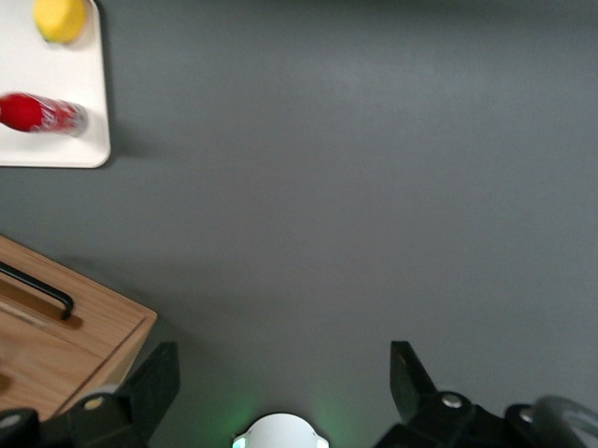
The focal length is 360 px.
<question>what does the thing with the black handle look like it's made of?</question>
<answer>It looks like light brown wood.</answer>
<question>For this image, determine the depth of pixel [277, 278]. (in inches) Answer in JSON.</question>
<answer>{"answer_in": 25.0}</answer>
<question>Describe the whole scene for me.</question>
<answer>A plain grey surface fills most of the view, with a white tray at the top left holding a red bottle-shaped item and something yellow. Below it on the left is a wooden box or drawer unit with a black handle. Black gripper parts and a rounded white piece show along the bottom edge.</answer>
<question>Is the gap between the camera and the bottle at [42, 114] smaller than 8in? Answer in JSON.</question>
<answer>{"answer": false}</answer>
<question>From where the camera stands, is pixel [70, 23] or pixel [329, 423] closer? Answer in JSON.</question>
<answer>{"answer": "pixel [70, 23]"}</answer>
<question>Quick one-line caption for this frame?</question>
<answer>A wrist camera view of a grey surface with a white tray of items and a wooden piece with a black handle on the left, and black gripper fingers at the bottom.</answer>
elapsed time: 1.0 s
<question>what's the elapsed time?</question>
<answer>1.0 s</answer>
